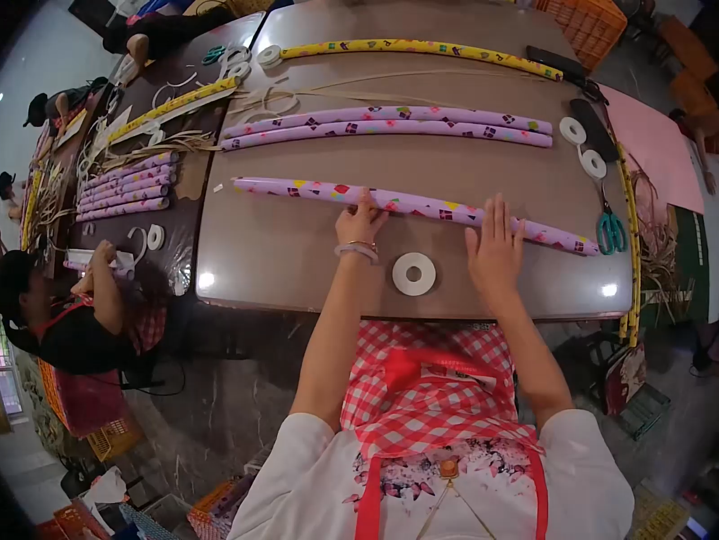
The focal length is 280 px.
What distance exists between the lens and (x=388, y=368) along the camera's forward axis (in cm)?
51.5

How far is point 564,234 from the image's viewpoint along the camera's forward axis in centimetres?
38.0

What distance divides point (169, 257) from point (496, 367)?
780 mm

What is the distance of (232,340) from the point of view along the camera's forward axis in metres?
1.244

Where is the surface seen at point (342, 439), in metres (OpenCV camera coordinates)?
(-0.024, 0.205, 0.291)

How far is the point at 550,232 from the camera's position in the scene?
0.380m

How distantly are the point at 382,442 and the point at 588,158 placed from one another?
63.5 cm

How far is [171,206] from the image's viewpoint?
569 millimetres

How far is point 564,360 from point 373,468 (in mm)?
1317

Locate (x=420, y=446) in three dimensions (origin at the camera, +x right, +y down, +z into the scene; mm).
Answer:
(58, 175, 228)

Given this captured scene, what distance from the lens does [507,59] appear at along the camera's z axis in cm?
42.5

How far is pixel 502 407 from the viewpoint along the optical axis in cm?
39.7

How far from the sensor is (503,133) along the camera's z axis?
0.422 meters

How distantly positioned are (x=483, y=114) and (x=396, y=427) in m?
0.538

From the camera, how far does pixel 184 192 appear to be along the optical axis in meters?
0.564

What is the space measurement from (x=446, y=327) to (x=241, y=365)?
1.230m

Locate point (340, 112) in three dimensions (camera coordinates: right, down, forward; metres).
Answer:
(-0.040, -0.307, 0.478)

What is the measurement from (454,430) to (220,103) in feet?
2.774
